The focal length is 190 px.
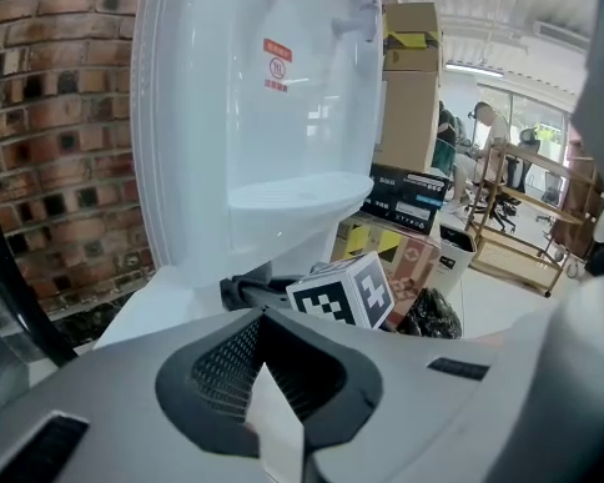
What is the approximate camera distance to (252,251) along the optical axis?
134 mm

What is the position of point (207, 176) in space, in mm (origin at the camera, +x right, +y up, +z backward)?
(-48, 33, -85)

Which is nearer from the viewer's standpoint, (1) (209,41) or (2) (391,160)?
(1) (209,41)

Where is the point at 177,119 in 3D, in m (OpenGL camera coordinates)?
(-0.055, 0.055, -0.062)

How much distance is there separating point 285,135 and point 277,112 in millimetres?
22

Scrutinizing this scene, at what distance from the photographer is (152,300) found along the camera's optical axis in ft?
0.328

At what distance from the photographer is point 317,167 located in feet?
0.709

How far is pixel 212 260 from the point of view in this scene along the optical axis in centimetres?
11.3

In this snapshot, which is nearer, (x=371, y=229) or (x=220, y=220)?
(x=220, y=220)

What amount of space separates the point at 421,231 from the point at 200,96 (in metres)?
0.501

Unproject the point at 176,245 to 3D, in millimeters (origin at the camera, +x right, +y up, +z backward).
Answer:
(-86, -5, -114)

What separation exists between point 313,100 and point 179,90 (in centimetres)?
15.4

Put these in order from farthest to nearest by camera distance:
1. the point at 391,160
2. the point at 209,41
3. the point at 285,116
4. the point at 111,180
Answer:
1. the point at 391,160
2. the point at 111,180
3. the point at 285,116
4. the point at 209,41

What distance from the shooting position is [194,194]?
0.276ft

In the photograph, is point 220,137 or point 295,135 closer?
point 220,137

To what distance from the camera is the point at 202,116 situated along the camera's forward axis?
68mm

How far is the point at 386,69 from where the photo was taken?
1.022ft

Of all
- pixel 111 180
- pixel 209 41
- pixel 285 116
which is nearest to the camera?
pixel 209 41

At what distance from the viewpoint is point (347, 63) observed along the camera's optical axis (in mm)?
184

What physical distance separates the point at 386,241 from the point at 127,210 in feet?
1.978

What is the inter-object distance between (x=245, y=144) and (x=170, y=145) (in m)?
0.061

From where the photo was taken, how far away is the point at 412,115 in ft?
1.119

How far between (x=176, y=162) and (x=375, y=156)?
463 mm
